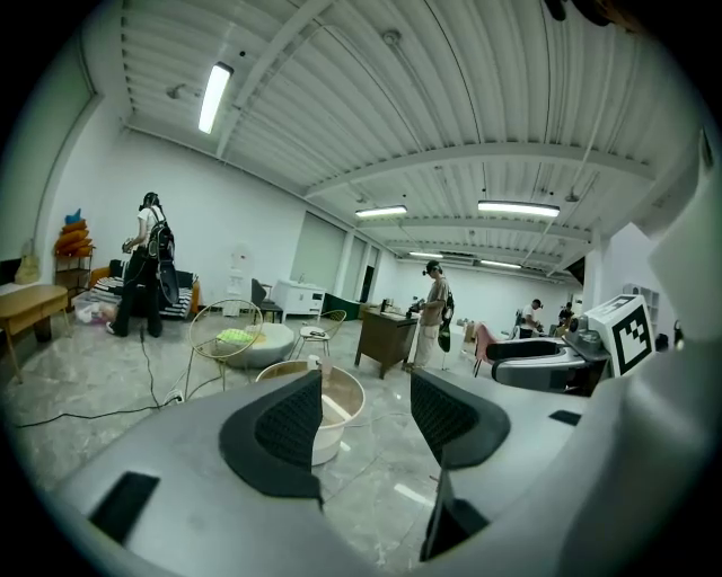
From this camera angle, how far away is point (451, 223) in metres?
3.167

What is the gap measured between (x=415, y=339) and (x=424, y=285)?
2950 millimetres

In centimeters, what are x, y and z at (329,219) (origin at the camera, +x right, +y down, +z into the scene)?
(-89.1, -182.4, 424.3)

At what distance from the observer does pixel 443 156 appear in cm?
153.4

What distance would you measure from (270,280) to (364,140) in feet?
9.877

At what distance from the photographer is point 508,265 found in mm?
4076

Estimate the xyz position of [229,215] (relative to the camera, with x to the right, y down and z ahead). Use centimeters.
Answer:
(-237.9, -129.2, 242.5)

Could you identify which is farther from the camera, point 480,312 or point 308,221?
point 480,312

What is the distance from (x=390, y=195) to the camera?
296.7 centimetres

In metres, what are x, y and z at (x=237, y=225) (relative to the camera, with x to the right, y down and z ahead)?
(-2.292, -1.138, 2.576)

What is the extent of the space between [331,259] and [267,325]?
2940 mm

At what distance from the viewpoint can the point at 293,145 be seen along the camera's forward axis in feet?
6.421

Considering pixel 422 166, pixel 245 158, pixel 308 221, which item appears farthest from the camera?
pixel 308 221

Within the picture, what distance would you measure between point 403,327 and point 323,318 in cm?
266.0

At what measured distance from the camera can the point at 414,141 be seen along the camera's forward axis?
1.581 m

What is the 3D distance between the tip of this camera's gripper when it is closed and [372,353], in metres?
2.015

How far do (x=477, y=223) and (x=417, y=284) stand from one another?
2873mm

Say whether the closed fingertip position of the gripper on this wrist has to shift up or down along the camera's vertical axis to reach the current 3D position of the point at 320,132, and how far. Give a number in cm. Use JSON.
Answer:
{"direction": "up", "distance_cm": 203.4}

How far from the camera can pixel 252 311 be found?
2995 mm

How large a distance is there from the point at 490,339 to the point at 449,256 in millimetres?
3415

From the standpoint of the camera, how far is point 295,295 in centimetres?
332.5

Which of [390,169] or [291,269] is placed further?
[291,269]

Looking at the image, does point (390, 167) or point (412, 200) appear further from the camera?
point (412, 200)

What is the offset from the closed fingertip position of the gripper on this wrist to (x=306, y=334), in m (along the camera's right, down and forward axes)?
(-0.572, 0.395, 1.480)

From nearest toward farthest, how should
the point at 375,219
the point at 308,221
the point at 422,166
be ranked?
the point at 422,166 < the point at 308,221 < the point at 375,219

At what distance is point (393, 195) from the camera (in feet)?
9.691

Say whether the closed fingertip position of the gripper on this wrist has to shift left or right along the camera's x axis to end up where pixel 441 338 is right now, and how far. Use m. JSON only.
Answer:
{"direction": "right", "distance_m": 1.037}
